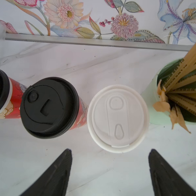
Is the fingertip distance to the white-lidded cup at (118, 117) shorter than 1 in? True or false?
false

